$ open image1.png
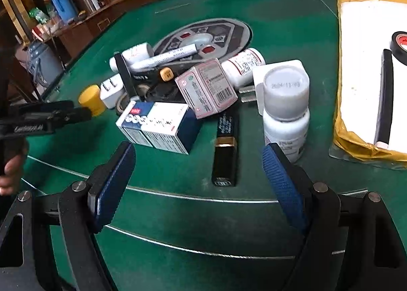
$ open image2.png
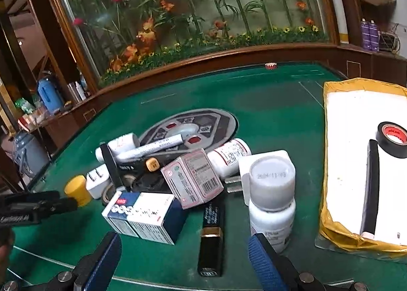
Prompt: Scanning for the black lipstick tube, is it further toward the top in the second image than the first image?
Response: No

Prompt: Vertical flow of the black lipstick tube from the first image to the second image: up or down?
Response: Down

